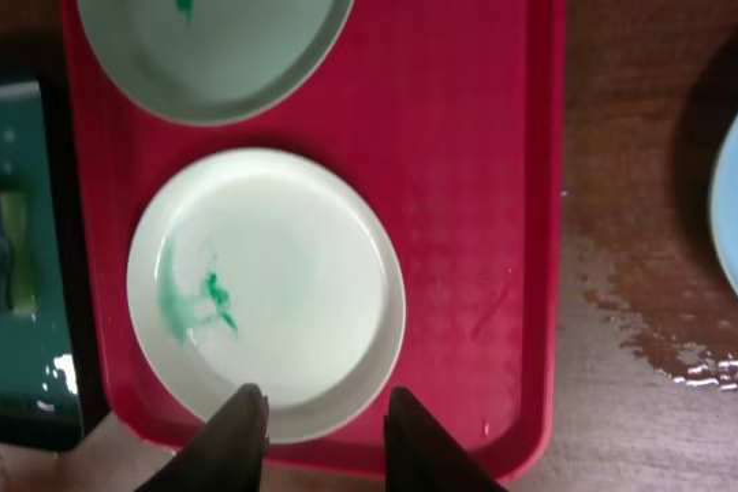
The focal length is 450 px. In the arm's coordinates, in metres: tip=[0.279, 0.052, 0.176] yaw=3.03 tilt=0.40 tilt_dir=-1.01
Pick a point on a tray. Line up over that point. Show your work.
Tray: at (424, 114)
Spot straight below the gripper: (399, 269)
Error right in the image ≈ 0.012 m
Error up in the image ≈ 0.092 m
Image right, in the arm's axes = (cos(yaw), sin(yaw)) = (cos(3.03), sin(3.03)) = (-0.994, 0.111)
Image up, in the arm's axes = (-sin(yaw), cos(yaw)) = (-0.111, -0.994)
Move = error right * image right + error up * image up = 0.012 * (-0.994, 0.111) + 0.092 * (-0.111, -0.994) = (-0.022, -0.090) m
New position = tip + move = (0.279, 0.052) + (-0.022, -0.090) = (0.257, -0.038) m
Length of the move = sqrt((-0.022)^2 + (-0.090)^2) = 0.093 m
Already lined up (within 0.02 m)? 0.093 >= 0.02, so no
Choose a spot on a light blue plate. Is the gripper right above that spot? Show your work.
Light blue plate: at (737, 185)
Spot straight below the gripper: (399, 269)
Error right in the image ≈ 0.165 m
Error up in the image ≈ 0.051 m
Image right, in the arm's axes = (cos(yaw), sin(yaw)) = (cos(3.03), sin(3.03)) = (-0.994, 0.111)
Image up, in the arm's axes = (-sin(yaw), cos(yaw)) = (-0.111, -0.994)
Move = error right * image right + error up * image up = 0.165 * (-0.994, 0.111) + 0.051 * (-0.111, -0.994) = (-0.170, -0.032) m
New position = tip + move = (0.279, 0.052) + (-0.170, -0.032) = (0.109, 0.020) m
Length of the move = sqrt((-0.170)^2 + (-0.032)^2) = 0.173 m
Lined up (within 0.02 m)? 0.173 >= 0.02, so no
